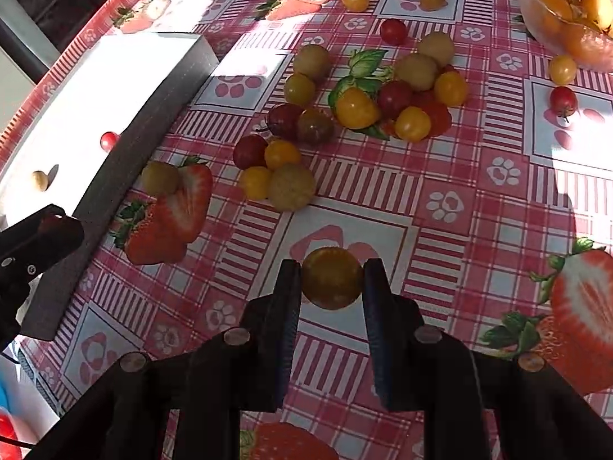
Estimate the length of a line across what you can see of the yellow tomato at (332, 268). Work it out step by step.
True size ≈ 2.2 cm
Edge pixels: (332, 246), (332, 310)
Size in pixels = 310 − 246 = 64 px
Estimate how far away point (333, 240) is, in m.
0.179
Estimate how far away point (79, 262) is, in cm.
20.4
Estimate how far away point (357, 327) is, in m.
0.154
